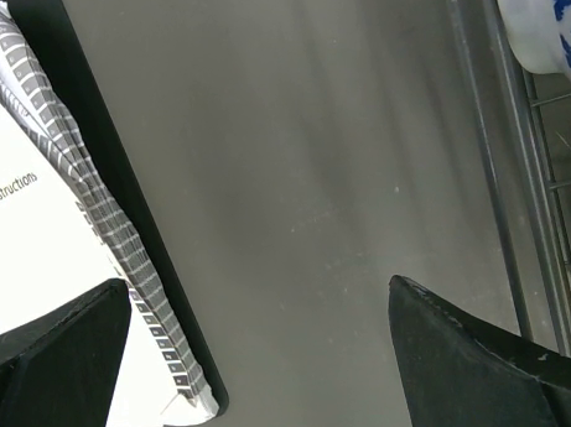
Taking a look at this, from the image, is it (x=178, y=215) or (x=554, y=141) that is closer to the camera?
(x=554, y=141)

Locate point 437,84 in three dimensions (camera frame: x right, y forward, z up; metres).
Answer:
(0.061, 0.199, 0.052)

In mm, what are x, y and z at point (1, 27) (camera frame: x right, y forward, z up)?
(-137, 226, 90)

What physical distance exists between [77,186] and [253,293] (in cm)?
10.4

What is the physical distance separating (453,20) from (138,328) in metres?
0.211

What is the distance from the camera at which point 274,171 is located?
0.229 meters

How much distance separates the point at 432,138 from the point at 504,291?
0.236ft

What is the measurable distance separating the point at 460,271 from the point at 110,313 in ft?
0.489

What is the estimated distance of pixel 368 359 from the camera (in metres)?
0.236

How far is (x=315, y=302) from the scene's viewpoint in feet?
0.781

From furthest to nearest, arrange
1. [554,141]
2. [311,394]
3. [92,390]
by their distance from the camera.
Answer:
[311,394] > [554,141] > [92,390]

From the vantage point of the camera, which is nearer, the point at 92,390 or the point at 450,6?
the point at 92,390

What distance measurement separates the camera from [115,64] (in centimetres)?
24.3

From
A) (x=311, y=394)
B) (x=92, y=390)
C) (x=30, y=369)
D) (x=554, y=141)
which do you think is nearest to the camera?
(x=30, y=369)

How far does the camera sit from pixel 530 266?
0.669 ft

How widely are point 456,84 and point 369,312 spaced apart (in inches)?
4.21

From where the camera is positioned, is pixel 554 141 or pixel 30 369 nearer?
pixel 30 369

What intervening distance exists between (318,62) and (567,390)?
0.173m

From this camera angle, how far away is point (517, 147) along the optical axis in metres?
0.196

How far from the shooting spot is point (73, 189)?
0.761 feet

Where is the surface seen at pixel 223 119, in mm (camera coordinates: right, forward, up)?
(-30, 231, 45)

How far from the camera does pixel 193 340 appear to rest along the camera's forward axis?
267 millimetres

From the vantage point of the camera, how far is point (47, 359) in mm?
91
